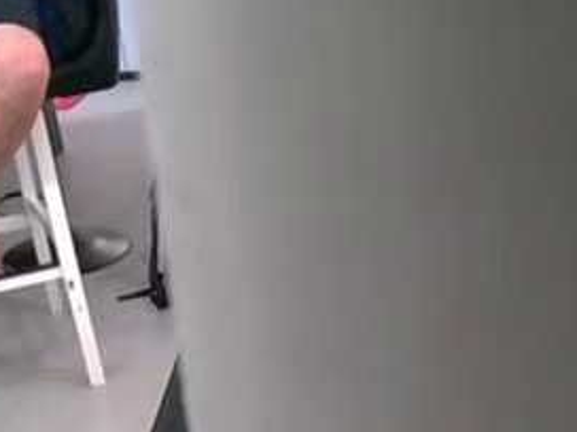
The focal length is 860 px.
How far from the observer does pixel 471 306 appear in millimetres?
45

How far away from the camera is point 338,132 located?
4.4 centimetres

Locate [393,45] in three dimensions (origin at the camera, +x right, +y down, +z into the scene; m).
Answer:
(0.005, -0.008, 0.042)

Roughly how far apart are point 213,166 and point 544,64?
19 mm

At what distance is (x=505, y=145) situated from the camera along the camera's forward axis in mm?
41

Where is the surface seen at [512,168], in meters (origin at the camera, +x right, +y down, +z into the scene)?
(0.011, -0.002, 0.042)

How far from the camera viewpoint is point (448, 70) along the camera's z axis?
0.041 m

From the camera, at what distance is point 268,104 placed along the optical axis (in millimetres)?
46

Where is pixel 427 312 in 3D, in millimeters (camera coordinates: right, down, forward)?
(8, 5, 46)

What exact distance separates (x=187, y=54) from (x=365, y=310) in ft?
0.056

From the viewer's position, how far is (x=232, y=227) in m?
0.050

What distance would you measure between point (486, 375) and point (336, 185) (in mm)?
13

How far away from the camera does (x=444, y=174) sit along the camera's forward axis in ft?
0.141

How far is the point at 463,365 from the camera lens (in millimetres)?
46

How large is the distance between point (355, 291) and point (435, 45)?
1.4 cm

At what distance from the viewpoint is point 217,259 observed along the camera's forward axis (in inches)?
2.05
